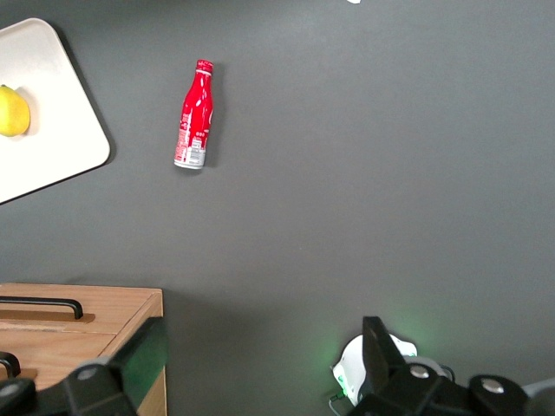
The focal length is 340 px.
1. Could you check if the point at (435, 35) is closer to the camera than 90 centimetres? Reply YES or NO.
YES
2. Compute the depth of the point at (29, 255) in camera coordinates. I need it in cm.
approximately 65.9 centimetres
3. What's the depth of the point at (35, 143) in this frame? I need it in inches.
approximately 24.2 inches
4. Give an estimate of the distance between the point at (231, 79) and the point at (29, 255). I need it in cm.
approximately 52.9 centimetres
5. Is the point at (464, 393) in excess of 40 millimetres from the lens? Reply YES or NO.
YES
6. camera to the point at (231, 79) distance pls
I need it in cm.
approximately 60.5 centimetres
